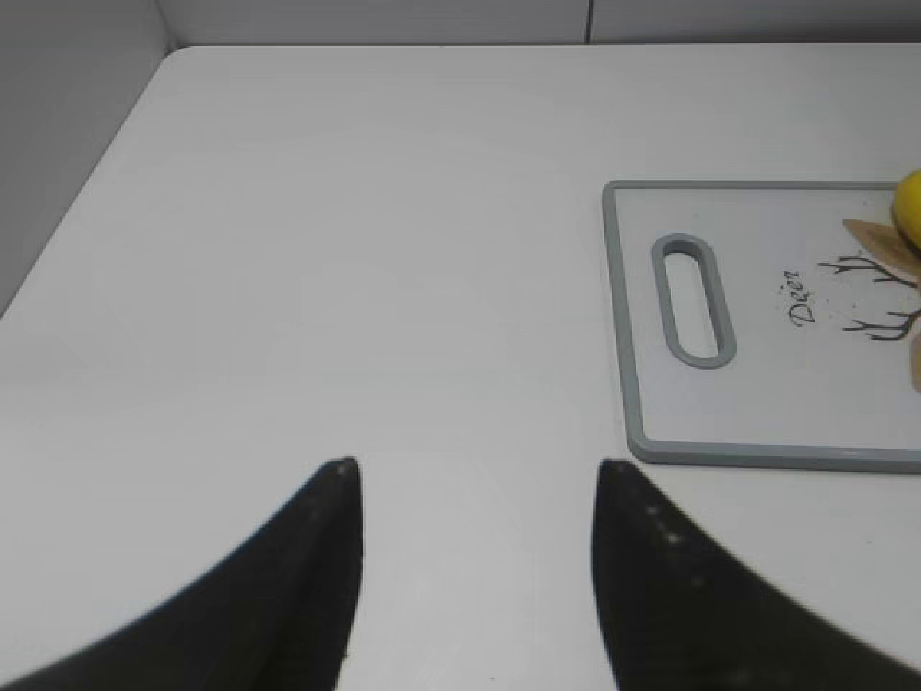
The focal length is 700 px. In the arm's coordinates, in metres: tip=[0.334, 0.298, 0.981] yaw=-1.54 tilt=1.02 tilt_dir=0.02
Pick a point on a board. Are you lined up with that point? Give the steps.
Board: pixel (763, 448)
Going straight down, the gripper lands: below the image
Offset right in the image ≈ 0.153 m
Offset up in the image ≈ 0.127 m
Image right, in the arm's axes = (cos(yaw), sin(yaw)) = (cos(-1.54), sin(-1.54)) = (0.031, -1.000)
Image up, in the arm's axes = (-sin(yaw), cos(yaw)) = (1.000, 0.031)
Move = offset right · image right + offset up · image up = 0.153 · (0.031, -1.000) + 0.127 · (1.000, 0.031) = (0.132, -0.149) m
Target = tip + move = (0.334, 0.298) + (0.132, -0.149) = (0.466, 0.149) m
Distance to move = √(0.132² + (-0.149)²) = 0.199 m
Lined up (within 0.02 m)? 0.199 ≥ 0.02, so no
